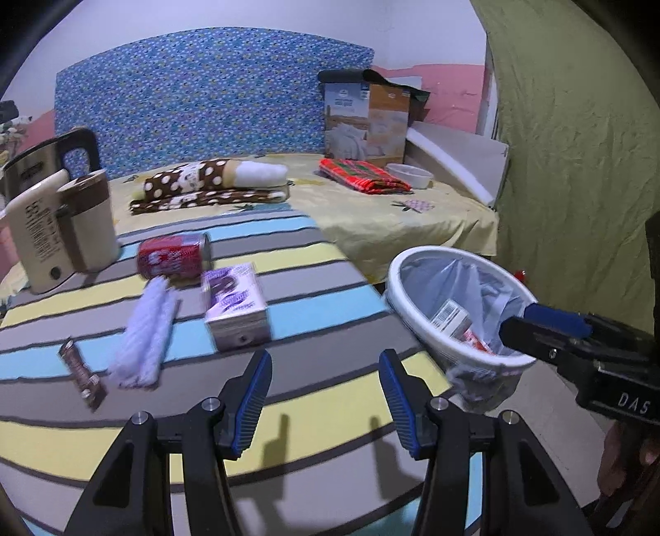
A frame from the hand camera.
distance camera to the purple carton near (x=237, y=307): 187 millimeters
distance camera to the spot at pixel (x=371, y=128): 1044 millimeters
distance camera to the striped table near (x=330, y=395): 175 millimeters
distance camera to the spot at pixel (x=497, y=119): 780 millimeters
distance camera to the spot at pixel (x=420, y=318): 241 millimeters
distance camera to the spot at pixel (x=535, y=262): 815 millimeters
